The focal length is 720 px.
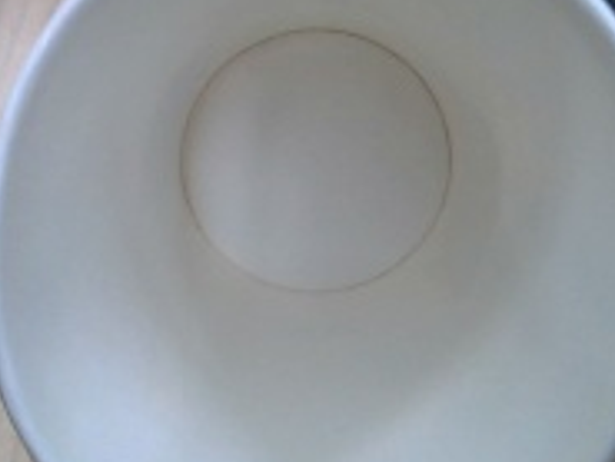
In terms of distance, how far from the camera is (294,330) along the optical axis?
0.113 meters

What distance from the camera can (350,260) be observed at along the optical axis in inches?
4.92

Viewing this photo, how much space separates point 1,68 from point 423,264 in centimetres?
15.7

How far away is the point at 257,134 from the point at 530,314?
4.9 cm

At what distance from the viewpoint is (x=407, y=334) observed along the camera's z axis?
107 millimetres

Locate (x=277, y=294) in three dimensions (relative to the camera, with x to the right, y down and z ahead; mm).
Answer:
(-5, 11, 122)

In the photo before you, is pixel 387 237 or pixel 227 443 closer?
pixel 227 443

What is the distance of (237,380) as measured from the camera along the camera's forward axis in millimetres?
99

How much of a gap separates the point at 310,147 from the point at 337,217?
1.3cm

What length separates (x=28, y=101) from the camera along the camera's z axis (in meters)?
0.066

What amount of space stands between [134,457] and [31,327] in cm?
1.9

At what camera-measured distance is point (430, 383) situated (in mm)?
98

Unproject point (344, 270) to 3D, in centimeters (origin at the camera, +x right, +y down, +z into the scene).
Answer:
(0.6, 0.7, 12.6)

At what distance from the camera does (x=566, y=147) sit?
0.272 feet

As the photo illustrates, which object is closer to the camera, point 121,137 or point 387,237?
point 121,137

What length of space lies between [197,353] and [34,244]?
31 mm

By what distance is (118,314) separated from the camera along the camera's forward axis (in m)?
0.091

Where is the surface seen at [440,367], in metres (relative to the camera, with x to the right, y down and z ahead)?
(0.017, 0.018, 0.099)

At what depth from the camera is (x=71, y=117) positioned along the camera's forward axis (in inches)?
2.97

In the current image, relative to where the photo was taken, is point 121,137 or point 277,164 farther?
point 277,164

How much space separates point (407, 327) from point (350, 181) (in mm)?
26
